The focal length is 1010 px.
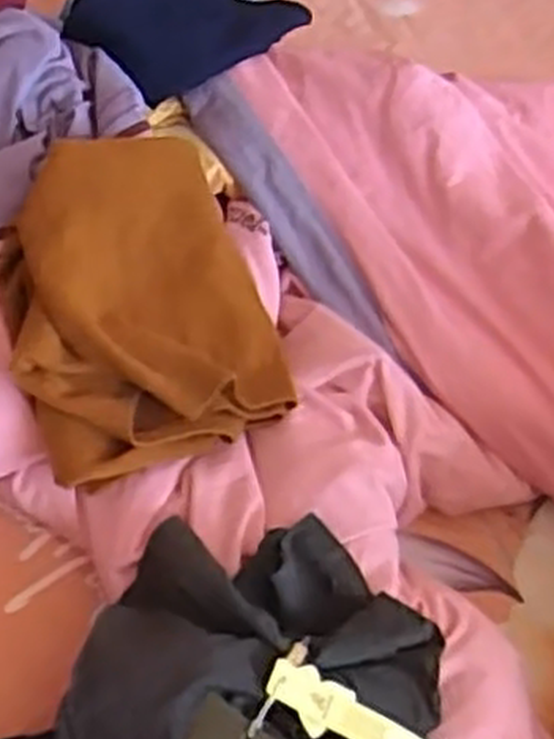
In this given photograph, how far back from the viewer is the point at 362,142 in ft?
3.28

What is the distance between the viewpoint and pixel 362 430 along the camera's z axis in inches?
34.15

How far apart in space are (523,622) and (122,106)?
0.57 m

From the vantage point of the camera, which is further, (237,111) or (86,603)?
(237,111)

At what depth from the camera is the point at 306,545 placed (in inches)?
30.94

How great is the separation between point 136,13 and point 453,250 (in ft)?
1.39

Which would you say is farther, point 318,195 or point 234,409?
point 318,195

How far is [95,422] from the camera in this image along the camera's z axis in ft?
2.62

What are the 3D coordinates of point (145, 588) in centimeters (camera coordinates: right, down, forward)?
(-9.9, 16.1, 77.9)

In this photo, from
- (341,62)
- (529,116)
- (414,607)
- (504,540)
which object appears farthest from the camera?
(529,116)

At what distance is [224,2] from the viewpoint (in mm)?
1087

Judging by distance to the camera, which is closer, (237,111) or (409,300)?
(409,300)

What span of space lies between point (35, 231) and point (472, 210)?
16.12 inches

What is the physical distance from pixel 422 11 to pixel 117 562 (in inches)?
33.13

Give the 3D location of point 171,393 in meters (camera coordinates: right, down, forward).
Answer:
(-0.085, 0.018, 0.812)

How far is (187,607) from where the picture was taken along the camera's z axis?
75.2 cm

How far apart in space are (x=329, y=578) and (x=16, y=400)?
275mm

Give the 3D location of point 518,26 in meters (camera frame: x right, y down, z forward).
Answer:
(0.315, -0.447, 1.305)

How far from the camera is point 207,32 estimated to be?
41.73 inches

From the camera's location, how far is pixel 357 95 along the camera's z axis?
100.7 cm

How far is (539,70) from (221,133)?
495 millimetres

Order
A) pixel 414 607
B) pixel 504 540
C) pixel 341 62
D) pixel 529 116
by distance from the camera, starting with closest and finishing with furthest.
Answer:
pixel 414 607 < pixel 504 540 < pixel 341 62 < pixel 529 116

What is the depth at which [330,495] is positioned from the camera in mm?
807
